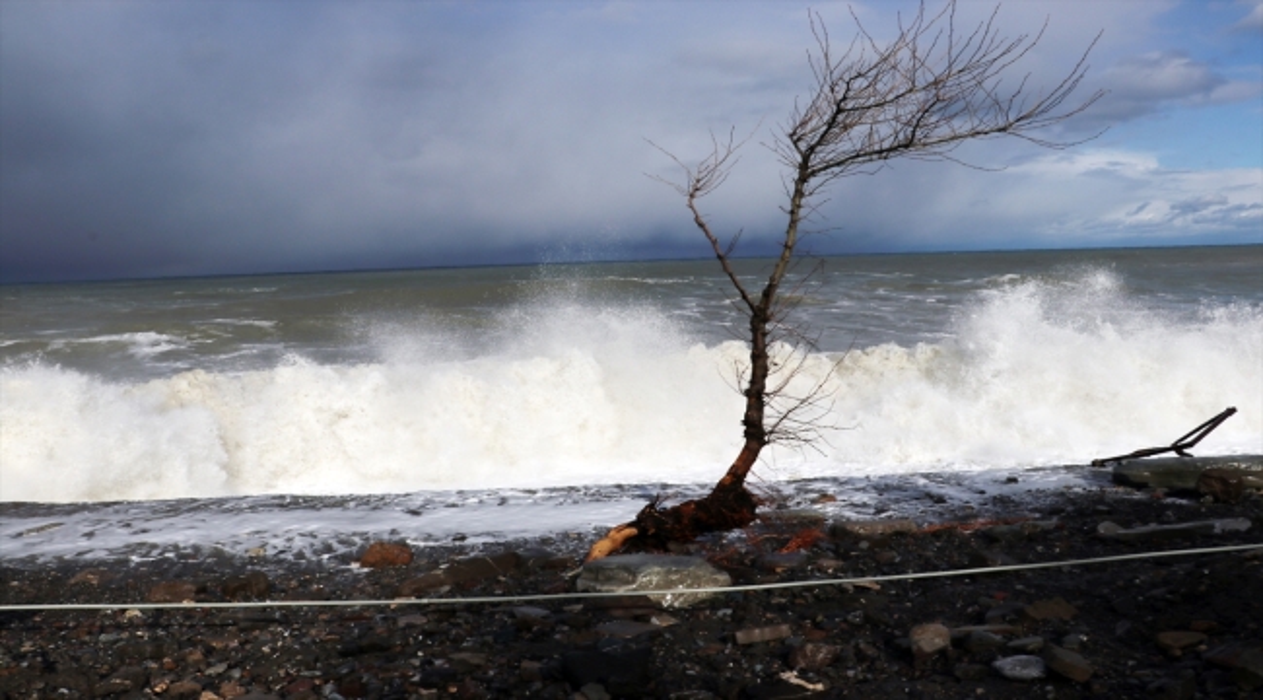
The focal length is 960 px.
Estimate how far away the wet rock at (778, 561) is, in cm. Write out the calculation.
Opposite edges: (755, 563), (807, 560)
Real span: about 30.9 cm
Apparent span = sqrt((807 - 755)^2 + (563 - 560)^2) = 52 px
Distance = focal length * real span / apparent span = 960 * 30.9 / 52 = 570.5 cm
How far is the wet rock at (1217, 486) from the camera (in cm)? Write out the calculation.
Opposite edges: (1196, 485), (1244, 485)
Real span: about 35.0 cm
Apparent span = 1244 - 1196 = 48 px
Distance = focal length * real span / apparent span = 960 * 35.0 / 48 = 700.0 cm
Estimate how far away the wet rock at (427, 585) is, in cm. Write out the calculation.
Opposite edges: (398, 589), (447, 580)
Real span: about 29.0 cm
Apparent span = sqrt((447 - 398)^2 + (589 - 580)^2) = 50 px
Distance = focal length * real span / apparent span = 960 * 29.0 / 50 = 556.8 cm
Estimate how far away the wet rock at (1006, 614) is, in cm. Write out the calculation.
Opposite edges: (984, 614), (1023, 612)
Real span: about 18.5 cm
Apparent span = sqrt((1023 - 984)^2 + (614 - 612)^2) = 39 px
Distance = focal length * real span / apparent span = 960 * 18.5 / 39 = 455.4 cm
